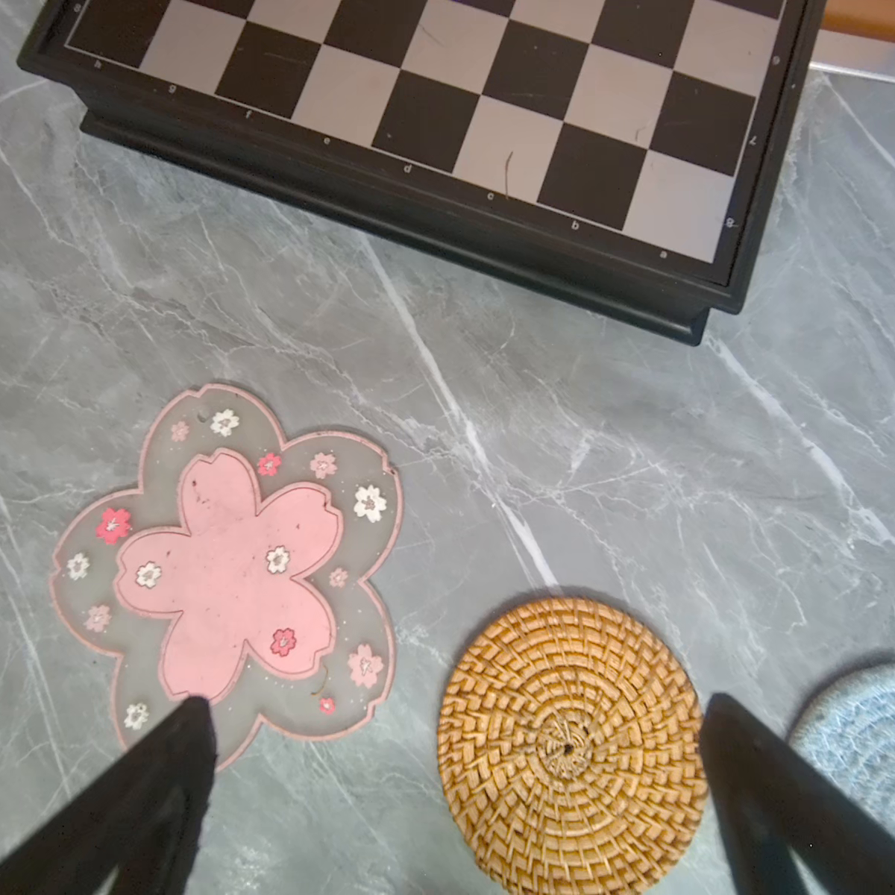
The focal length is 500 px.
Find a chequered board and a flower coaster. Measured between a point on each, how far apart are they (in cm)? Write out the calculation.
Chequered board: at (582, 107), depth ≈ 20.5 cm
Flower coaster: at (215, 567), depth ≈ 21.8 cm
Difference across the image ≈ 23.8 cm
Depth difference = 21.8 - 20.5 = 1.3 cm
Distance = sqrt(difference across the image^2 + depth difference^2) = sqrt(23.8^2 + 1.3^2) = 23.8 cm
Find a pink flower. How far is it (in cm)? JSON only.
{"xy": [364, 663], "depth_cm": 21.1}
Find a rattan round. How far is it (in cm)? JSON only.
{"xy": [567, 732], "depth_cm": 20.1}
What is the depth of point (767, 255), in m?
0.233
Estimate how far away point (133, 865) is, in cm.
7.6
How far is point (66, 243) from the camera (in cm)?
24.4
